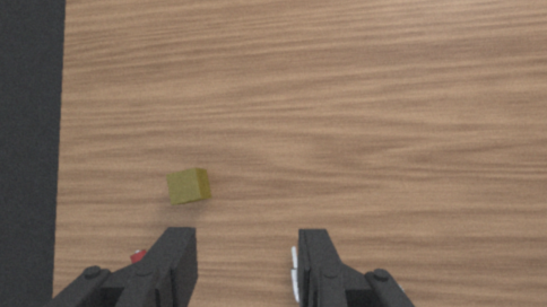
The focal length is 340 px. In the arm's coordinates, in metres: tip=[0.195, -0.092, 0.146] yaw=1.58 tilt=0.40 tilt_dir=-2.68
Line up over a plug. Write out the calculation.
Plug: pixel (294, 273)
Spot straight below the gripper: (295, 218)
Offset right in the picture ≈ 0.001 m
Offset up in the picture ≈ -0.045 m
Picture right, in the arm's axes = (cos(yaw), sin(yaw)) = (cos(1.58), sin(1.58)) = (-0.009, 1.000)
Picture up, in the arm's axes = (-sin(yaw), cos(yaw)) = (-1.000, -0.009)
Move = offset right × picture right + offset up × picture up = 0.001 × (-0.009, 1.000) + (-0.045) × (-1.000, -0.009) = (0.045, 0.001) m
Target = tip + move = (0.195, -0.092) + (0.045, 0.001) = (0.240, -0.091) m
Length of the move = √(0.045² + 0.001²) = 0.045 m
Lined up already (within 0.02 m)? 0.045 ≥ 0.02, so no
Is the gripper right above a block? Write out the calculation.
Block: pixel (188, 186)
Spot straight below the gripper: (295, 218)
Offset right in the picture ≈ -0.089 m
Offset up in the picture ≈ 0.026 m
Picture right, in the arm's axes = (cos(yaw), sin(yaw)) = (cos(1.58), sin(1.58)) = (-0.009, 1.000)
Picture up, in the arm's axes = (-sin(yaw), cos(yaw)) = (-1.000, -0.009)
Move = offset right × picture right + offset up × picture up = -0.089 × (-0.009, 1.000) + 0.026 × (-1.000, -0.009) = (-0.025, -0.089) m
Target = tip + move = (0.195, -0.092) + (-0.025, -0.089) = (0.170, -0.181) m
Length of the move = √((-0.025)² + (-0.089)²) = 0.092 m
Lined up (within 0.02 m)? 0.092 ≥ 0.02, so no
